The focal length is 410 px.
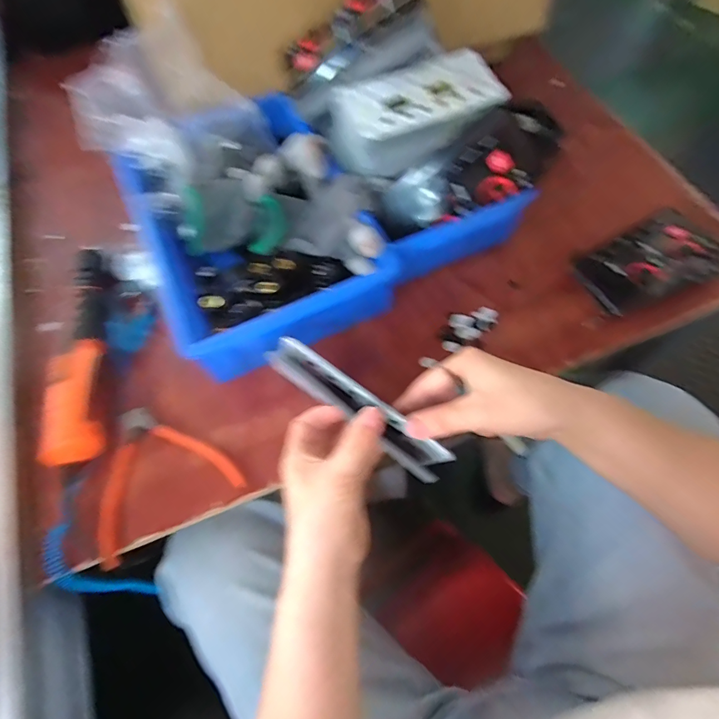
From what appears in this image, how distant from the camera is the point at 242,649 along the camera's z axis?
36.3 centimetres

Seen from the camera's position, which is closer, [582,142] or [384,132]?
[384,132]

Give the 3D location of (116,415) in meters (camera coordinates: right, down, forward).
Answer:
(-0.227, 0.053, 0.383)

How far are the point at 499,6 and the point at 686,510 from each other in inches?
25.47

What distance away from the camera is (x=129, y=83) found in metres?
0.401

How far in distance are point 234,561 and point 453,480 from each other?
466 mm

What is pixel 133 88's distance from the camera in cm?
40.4

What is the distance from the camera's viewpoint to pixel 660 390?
0.404m

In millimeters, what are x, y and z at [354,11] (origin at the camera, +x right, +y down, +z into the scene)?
(-5, -337, 397)

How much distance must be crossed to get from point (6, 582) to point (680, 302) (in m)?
0.658

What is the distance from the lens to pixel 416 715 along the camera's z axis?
0.372 metres

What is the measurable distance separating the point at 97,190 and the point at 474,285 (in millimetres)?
460

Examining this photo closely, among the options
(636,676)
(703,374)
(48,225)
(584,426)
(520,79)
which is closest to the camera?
(584,426)

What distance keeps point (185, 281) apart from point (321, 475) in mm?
244

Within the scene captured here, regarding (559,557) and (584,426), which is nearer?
(584,426)

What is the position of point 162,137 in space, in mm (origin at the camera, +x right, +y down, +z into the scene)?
(-208, -235, 433)

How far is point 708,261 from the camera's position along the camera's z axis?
0.428 m

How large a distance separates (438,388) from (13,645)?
36.9cm

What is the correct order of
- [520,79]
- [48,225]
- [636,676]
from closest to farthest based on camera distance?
1. [636,676]
2. [48,225]
3. [520,79]

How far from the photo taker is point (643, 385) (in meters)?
0.413

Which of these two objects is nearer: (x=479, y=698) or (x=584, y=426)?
(x=584, y=426)

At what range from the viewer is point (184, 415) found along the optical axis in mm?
394

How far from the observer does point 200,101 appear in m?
0.454
